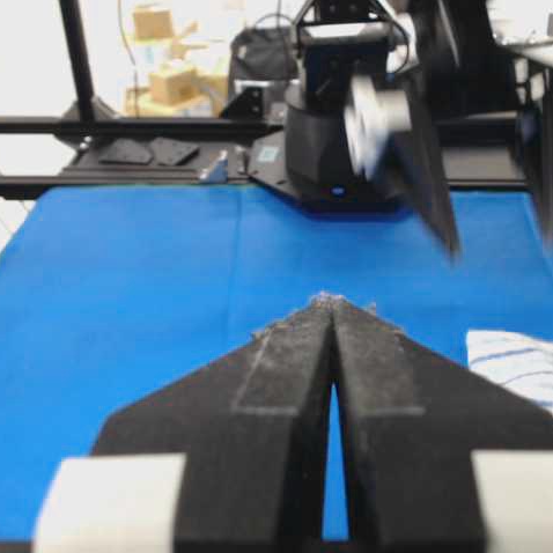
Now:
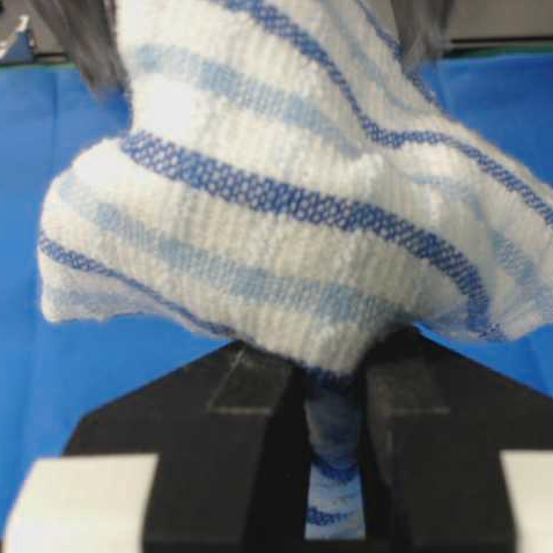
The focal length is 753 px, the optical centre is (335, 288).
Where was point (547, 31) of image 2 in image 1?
out of view
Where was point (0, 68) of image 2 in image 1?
[200, 186]
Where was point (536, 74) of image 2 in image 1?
out of view
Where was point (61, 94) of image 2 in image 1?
[244, 203]
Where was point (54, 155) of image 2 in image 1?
[240, 240]
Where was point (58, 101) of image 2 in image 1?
[241, 207]
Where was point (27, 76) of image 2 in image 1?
[219, 192]
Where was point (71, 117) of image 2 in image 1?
[251, 218]
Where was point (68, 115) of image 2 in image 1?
[249, 216]
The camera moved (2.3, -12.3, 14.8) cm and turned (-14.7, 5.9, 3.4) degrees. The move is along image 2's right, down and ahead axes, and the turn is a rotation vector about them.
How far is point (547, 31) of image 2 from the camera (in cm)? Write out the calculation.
Same point in image 1: out of view, so can't triangulate
Depth by eye ≈ 63.0 cm
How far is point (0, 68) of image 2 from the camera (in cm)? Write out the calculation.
Same point in image 1: (200, 186)
Lens distortion: small
Without the rotation = (200, 186) rotated by (14.7, -5.9, -3.4) degrees = (92, -16)
Parallax in x = 92 − 0 = 92 px
Pixels from centre = 92 − 335 = -243 px
Depth = (focal length × move right − pixels from centre × move ahead) / parallax = (753 × 2.3 − (-243) × 14.8) / 92 = (1731.9 − (-3596.4)) / 92 = 5328.3 / 92 = 57.9 cm
